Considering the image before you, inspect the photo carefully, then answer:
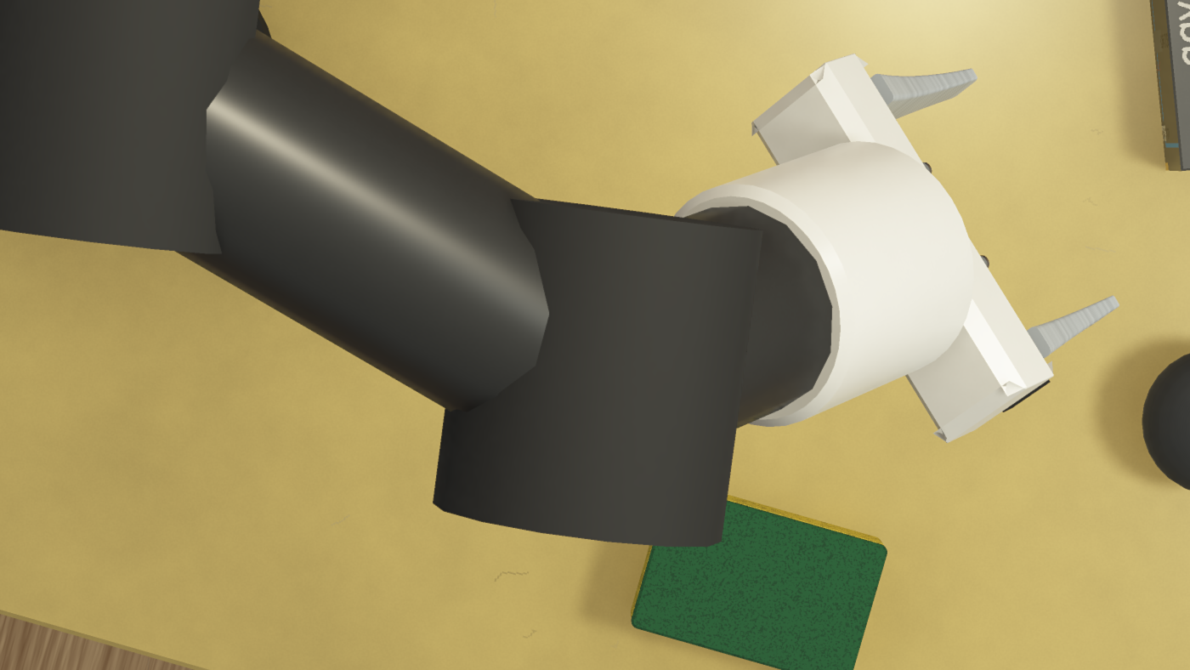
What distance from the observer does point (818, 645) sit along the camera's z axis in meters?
1.408

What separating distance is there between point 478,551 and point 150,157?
523mm

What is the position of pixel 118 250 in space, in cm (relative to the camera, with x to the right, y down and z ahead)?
(-18.7, -3.3, 143.4)

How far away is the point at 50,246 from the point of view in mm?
1434

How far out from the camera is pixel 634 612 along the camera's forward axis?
1.408 metres

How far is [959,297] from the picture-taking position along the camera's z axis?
1.093m

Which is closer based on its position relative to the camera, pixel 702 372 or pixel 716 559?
pixel 702 372

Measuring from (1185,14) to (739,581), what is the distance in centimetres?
27.5

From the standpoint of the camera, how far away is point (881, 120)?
1.124 metres

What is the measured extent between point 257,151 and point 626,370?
11.4 centimetres

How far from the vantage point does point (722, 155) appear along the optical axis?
56.36 inches

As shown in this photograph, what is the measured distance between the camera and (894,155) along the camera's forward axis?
3.606 ft

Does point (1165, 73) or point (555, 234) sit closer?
point (555, 234)

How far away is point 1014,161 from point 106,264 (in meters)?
0.358

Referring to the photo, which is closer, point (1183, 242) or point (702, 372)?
point (702, 372)

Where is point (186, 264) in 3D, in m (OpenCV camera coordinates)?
(-0.160, -0.028, 1.434)

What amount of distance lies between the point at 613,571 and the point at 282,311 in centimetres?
47.0

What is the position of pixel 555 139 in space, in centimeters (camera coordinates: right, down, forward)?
(-1.5, -7.7, 143.1)

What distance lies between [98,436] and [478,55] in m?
0.211

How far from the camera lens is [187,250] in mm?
950

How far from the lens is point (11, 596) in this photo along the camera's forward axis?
144.1 cm
